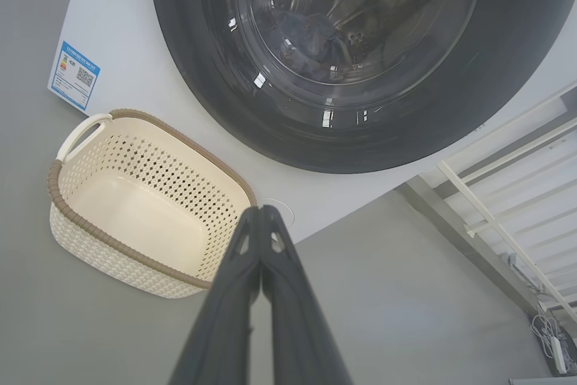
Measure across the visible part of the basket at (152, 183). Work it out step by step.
Actual size ≈ 23.7 cm
Edges: (104, 272), (180, 134)
Size in the image = √((180 - 104)² + (272 - 134)²) = 158 px
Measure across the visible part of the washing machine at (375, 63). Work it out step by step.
Actual size ≈ 44.6 cm
Edges: (175, 63), (539, 63)
Size in the image = 539 - 175 = 364 px
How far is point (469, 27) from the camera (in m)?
0.34
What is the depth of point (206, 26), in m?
0.37
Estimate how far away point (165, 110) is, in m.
0.49
